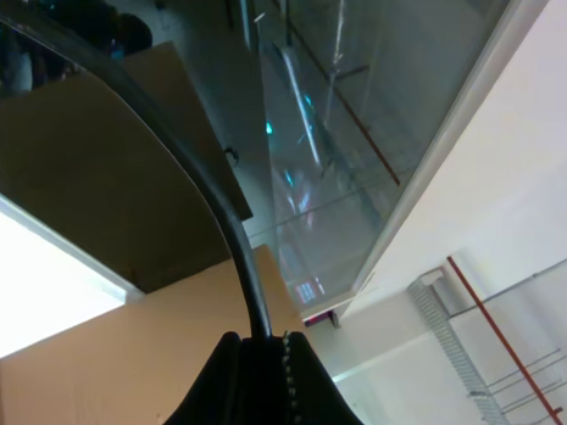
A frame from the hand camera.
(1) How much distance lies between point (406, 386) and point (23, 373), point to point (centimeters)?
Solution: 276.1 cm
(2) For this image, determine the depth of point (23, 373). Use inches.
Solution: 38.0 in
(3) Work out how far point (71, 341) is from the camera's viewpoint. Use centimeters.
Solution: 99.3 cm
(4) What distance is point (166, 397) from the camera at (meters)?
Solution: 0.935 m
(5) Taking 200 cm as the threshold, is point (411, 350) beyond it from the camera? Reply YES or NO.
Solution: YES
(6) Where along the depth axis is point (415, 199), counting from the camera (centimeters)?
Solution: 138.2 cm
